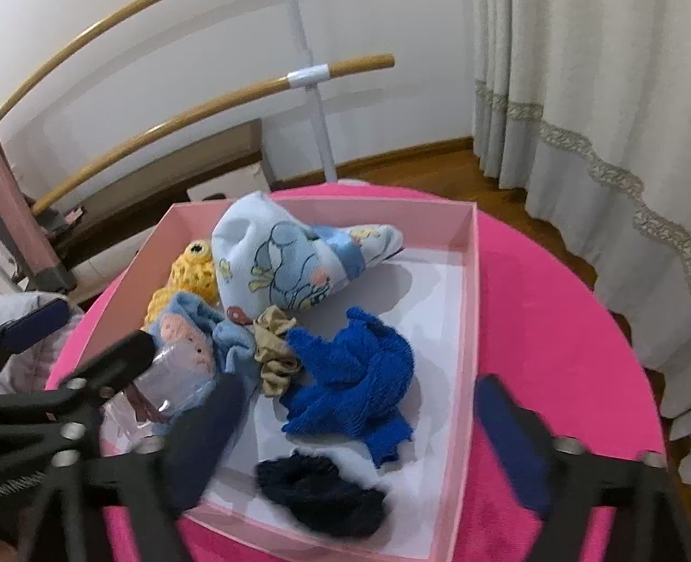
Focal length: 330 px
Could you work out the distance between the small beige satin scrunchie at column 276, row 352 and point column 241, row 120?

about 1317 mm

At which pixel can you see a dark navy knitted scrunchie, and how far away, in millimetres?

column 324, row 496, 136 mm

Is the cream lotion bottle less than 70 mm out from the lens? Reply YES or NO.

not visible

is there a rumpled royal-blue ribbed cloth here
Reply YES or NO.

YES

